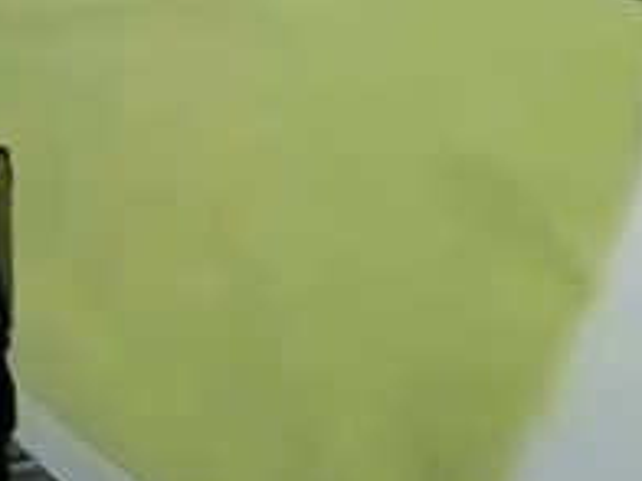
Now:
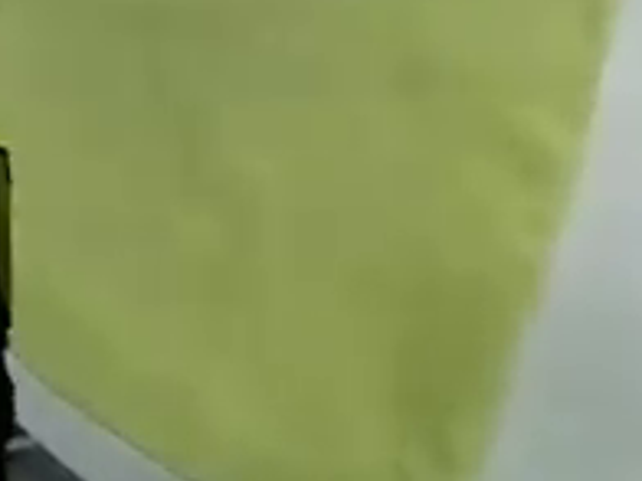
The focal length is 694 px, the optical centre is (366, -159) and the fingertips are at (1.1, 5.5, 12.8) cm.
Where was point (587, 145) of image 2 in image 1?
[612, 262]
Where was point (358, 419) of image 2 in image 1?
out of view
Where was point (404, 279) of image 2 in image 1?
[421, 365]
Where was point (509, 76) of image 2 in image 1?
[540, 181]
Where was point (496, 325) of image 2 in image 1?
[505, 416]
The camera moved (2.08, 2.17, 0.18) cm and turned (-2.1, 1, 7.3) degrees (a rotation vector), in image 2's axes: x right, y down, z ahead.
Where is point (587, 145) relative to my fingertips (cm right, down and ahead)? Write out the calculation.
In image 1: (612, 262)
Lens distortion: too large to triangulate
Depth ≈ 17.6 cm
Right of the camera ≈ 6.3 cm
Down from the camera ≈ 8.6 cm
From the fingertips = (right, down, depth) - fingertips = (6.3, 8.6, 17.6) - (1.1, 5.5, 12.8) = (5.2, 3.1, 4.8) cm
Between the fingers? no
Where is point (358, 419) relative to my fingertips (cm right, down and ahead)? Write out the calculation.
In image 1: out of view, so can't triangulate
Depth ≈ 13.6 cm
Right of the camera ≈ -0.2 cm
Down from the camera ≈ 15.3 cm
From the fingertips = (right, down, depth) - fingertips = (-0.2, 15.3, 13.6) - (1.1, 5.5, 12.8) = (-1.3, 9.8, 0.8) cm
Between the fingers? no
